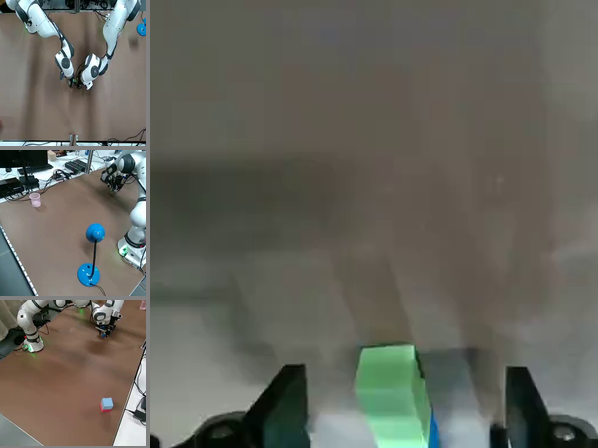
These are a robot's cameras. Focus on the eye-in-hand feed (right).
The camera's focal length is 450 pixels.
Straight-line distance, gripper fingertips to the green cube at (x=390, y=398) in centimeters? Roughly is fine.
1
